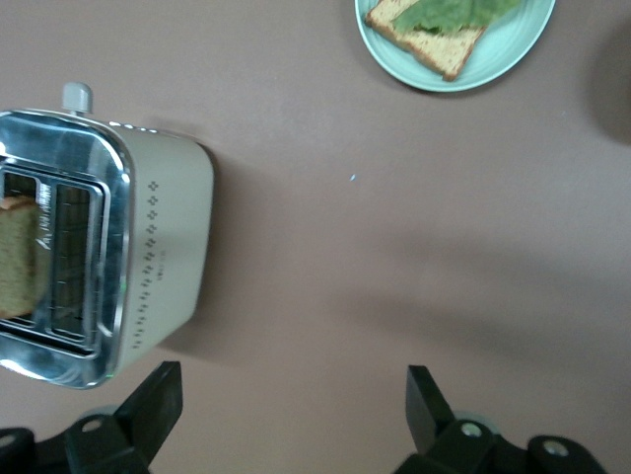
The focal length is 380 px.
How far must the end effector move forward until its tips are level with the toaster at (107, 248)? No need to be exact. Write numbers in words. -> sixteen centimetres
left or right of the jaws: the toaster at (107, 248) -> left
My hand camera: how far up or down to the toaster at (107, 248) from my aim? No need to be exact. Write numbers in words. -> four centimetres up
